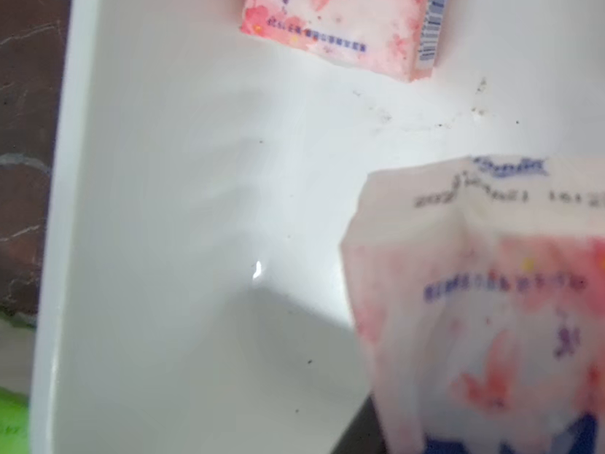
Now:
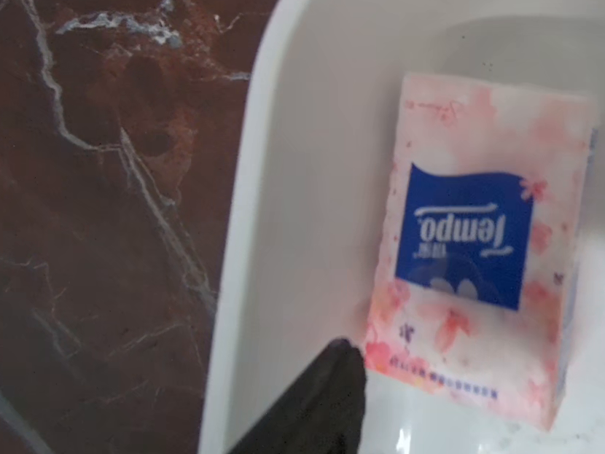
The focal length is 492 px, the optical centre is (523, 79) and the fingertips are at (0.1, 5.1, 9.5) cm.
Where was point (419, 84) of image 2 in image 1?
out of view
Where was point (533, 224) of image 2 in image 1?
out of view
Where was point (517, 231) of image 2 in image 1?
out of view
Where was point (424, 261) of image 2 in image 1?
out of view
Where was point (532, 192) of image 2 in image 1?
out of view
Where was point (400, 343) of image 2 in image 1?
[278, 5]
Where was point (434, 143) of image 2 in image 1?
out of view
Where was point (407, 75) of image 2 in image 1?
out of view
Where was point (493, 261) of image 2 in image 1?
out of view
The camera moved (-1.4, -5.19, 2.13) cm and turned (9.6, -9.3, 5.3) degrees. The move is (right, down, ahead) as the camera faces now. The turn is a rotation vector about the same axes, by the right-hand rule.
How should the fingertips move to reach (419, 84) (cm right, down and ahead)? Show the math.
Match in image 1: out of view, so can't triangulate
Depth by eye ≈ 12.8 cm
Right of the camera = (x − centre x) × depth / focal length = (419 − 523) × 12.8 / 492 = -2.7 cm
Down from the camera = (y − centre y) × depth / focal length = (84 − 79) × 12.8 / 492 = 0.1 cm
From the fingertips = (right, down, depth) − fingertips = (-2.7, 0.1, 12.8) − (0.1, 5.1, 9.5) = (-2.8, -5.0, 3.3) cm
Between the fingers? no
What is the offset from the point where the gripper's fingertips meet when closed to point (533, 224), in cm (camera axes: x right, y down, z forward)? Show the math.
Match in image 1: out of view, so can't triangulate
Depth by eye ≈ 11.7 cm
Right of the camera ≈ 0.3 cm
Down from the camera ≈ 3.2 cm
From the fingertips = (right, down, depth) − fingertips = (0.3, 3.2, 11.7) − (0.1, 5.1, 9.5) = (0.2, -1.9, 2.2) cm
Between the fingers? no
